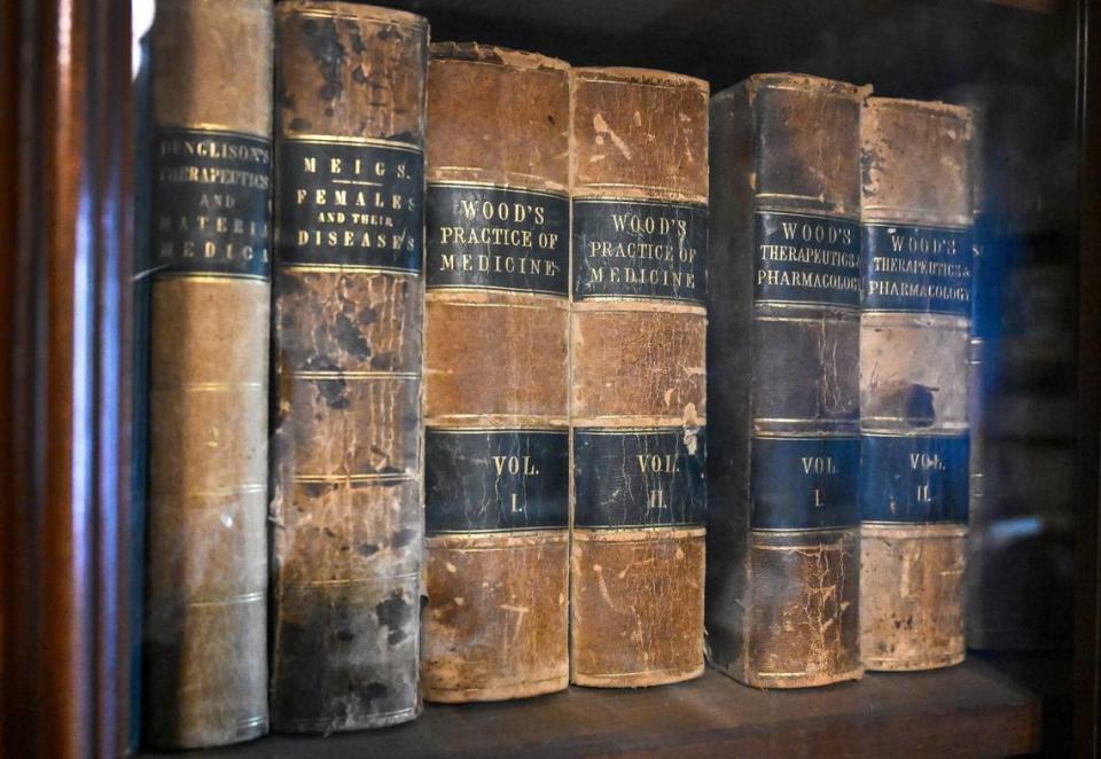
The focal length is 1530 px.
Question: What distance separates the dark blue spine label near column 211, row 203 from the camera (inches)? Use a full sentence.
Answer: The depth of the dark blue spine label near column 211, row 203 is 19.8 in.

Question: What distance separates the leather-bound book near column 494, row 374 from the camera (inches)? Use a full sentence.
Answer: The depth of the leather-bound book near column 494, row 374 is 21.9 in.

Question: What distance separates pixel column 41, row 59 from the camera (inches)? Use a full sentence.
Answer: The depth of pixel column 41, row 59 is 17.4 in.

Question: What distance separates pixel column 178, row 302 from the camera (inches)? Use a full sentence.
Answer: The depth of pixel column 178, row 302 is 19.6 in.

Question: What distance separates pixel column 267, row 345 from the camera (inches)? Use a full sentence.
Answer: The depth of pixel column 267, row 345 is 20.4 in.

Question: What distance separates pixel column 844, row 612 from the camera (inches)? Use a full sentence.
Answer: The depth of pixel column 844, row 612 is 23.5 in.

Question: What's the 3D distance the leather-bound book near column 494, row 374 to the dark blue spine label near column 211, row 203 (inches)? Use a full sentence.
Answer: From the leather-bound book near column 494, row 374 to the dark blue spine label near column 211, row 203 it is 4.7 in.

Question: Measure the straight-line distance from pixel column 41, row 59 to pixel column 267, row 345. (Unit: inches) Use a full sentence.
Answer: The Euclidean distance from pixel column 41, row 59 to pixel column 267, row 345 measures 4.9 in.

